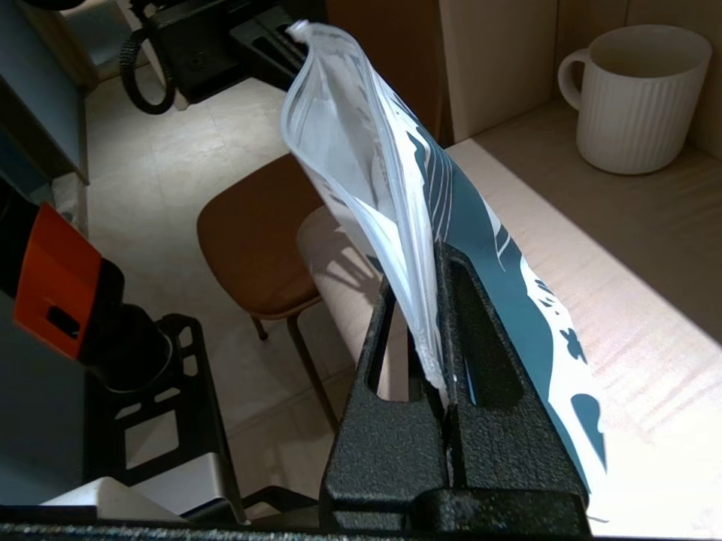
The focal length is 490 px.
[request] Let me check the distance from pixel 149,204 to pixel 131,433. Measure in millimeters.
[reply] It's about 1694 mm.
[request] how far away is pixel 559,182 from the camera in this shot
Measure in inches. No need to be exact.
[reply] 17 in.
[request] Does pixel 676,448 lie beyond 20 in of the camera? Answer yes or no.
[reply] No.
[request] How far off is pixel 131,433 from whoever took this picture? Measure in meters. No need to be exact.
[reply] Its depth is about 0.58 m.
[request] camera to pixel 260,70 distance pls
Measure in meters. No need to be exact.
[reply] The depth is 0.28 m.
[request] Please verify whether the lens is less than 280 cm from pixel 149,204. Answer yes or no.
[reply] Yes.
